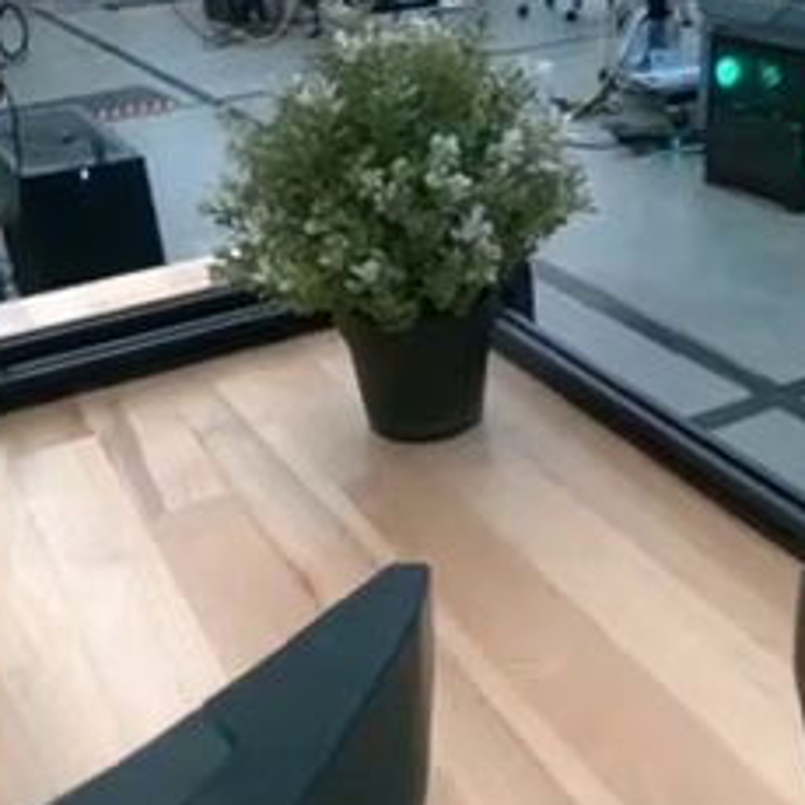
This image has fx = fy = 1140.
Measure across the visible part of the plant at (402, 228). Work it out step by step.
Real size ≈ 16.0 cm
Endpoints: (317, 314), (540, 91)
Size in pixels = √((540 − 317)² + (314 − 91)²) = 315 px
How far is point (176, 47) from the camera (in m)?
5.009
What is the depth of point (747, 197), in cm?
361.9
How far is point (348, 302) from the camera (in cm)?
53.0
